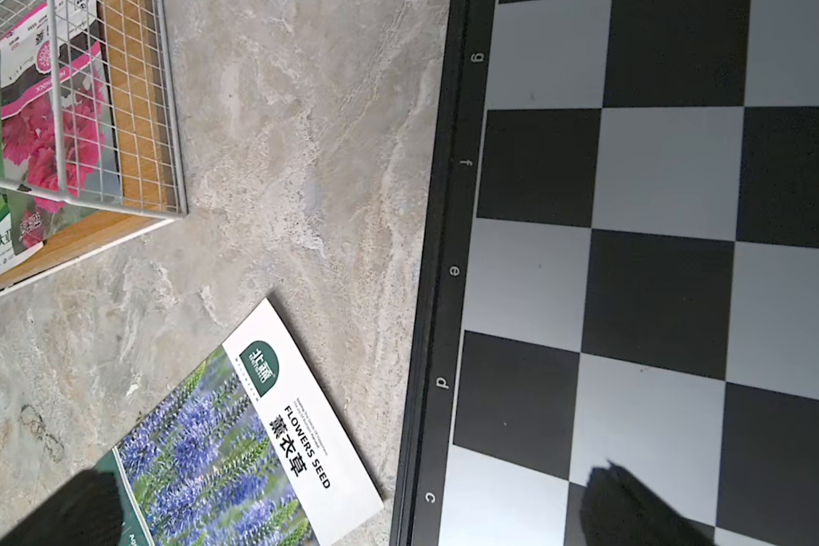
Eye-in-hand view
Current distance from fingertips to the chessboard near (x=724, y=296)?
approx. 13.6 centimetres
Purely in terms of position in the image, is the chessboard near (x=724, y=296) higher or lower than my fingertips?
higher
